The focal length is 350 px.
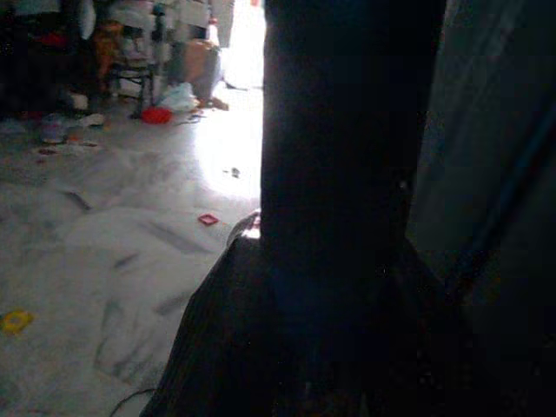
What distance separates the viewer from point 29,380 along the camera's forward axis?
832mm

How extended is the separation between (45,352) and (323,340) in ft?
3.541

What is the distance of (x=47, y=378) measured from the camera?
33.11 inches

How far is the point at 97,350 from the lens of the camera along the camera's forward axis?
0.921m

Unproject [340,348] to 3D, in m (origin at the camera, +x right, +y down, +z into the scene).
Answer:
(0.011, 0.028, 0.067)

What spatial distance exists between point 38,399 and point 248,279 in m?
1.015

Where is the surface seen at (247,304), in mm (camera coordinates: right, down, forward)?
(-6, 18, 62)

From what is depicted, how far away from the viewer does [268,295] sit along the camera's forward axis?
0.209ft

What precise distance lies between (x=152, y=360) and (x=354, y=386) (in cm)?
100.3

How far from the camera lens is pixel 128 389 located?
2.798ft

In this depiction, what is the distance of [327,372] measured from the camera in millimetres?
68

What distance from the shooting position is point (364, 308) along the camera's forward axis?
6.5 cm

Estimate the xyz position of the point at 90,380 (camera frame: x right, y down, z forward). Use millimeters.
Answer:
(-462, 429, 856)

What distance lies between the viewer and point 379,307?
6.5 cm

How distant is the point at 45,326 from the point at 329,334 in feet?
3.722

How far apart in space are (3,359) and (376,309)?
111.1 centimetres

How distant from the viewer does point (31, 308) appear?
3.237 ft
